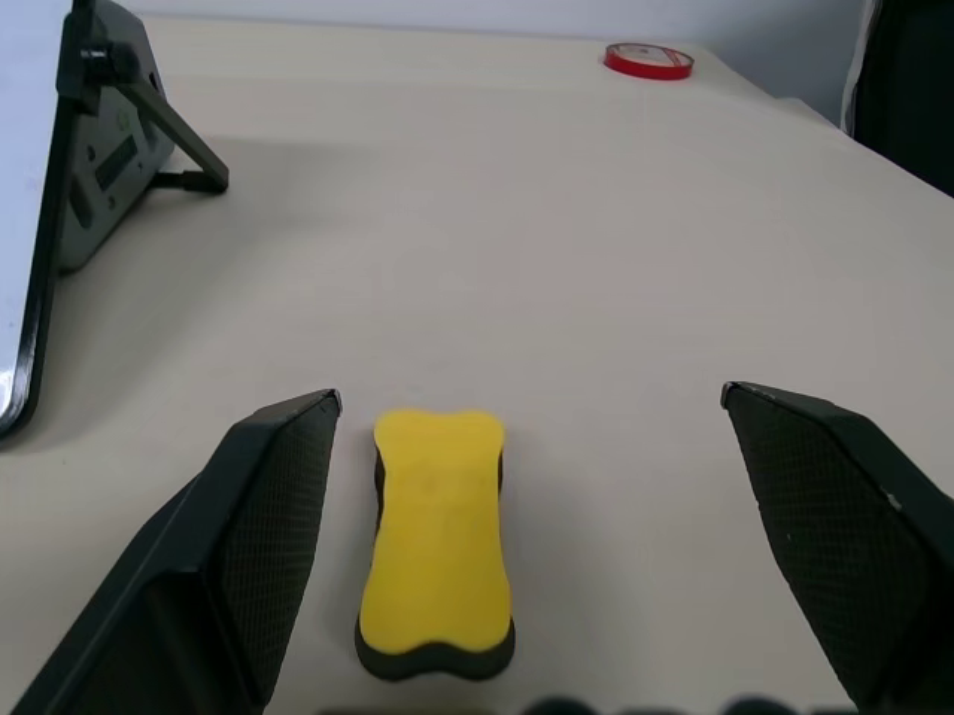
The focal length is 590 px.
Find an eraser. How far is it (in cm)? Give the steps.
Pixel: (440, 541)
Opposite edges: (435, 413), (435, 671)
Size in the image = 671 - 413 = 258 px
True size ≈ 6.9 cm
Depth = focal length · true size / size in the image = 590 · 6.9 / 258 = 15.8 cm
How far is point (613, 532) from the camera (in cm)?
16.5
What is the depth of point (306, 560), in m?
0.09
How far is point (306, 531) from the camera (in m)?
0.09
